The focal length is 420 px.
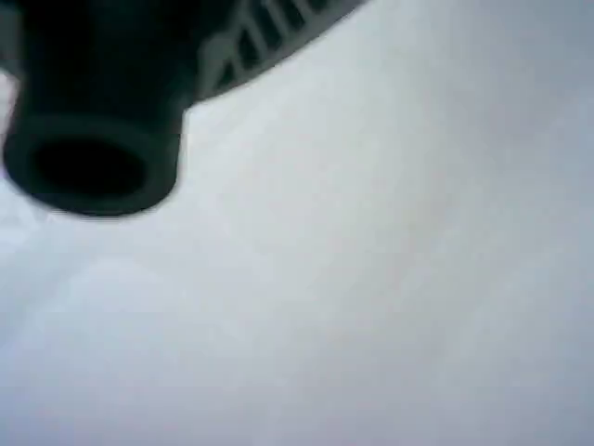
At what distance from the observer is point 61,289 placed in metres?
0.22

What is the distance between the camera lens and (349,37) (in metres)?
0.20

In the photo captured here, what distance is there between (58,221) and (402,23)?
195 millimetres

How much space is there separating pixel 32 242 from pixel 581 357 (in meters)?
0.32

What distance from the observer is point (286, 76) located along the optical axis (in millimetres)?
200

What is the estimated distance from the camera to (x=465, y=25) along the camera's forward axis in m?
0.20

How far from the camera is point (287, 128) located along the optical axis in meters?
0.21

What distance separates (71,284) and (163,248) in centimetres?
5.3

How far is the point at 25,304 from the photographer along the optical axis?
0.735 ft

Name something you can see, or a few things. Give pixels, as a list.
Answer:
- black sleeve (92, 159)

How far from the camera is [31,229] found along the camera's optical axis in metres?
0.21

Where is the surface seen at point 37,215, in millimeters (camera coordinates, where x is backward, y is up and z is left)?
(-212, 4, 136)

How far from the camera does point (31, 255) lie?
0.712 feet

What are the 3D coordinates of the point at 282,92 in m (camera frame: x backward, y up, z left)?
(-0.202, 0.063, 0.012)

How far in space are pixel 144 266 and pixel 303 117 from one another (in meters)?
0.11
